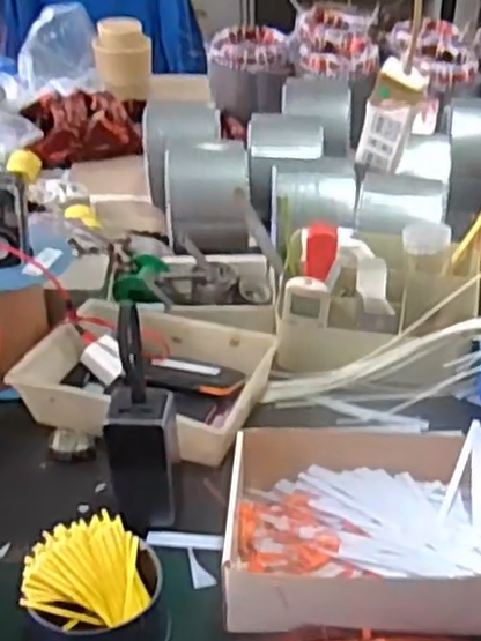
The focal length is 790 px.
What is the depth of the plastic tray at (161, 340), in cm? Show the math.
Edge pixels: (25, 355), (256, 404)
Physical size ≈ 25.6 cm
Size in pixels = √((256 - 25)² + (404 - 355)²) = 236 px
Depth = focal length × physical size / size in pixels = 790 × 25.6 / 236 = 85.7 cm
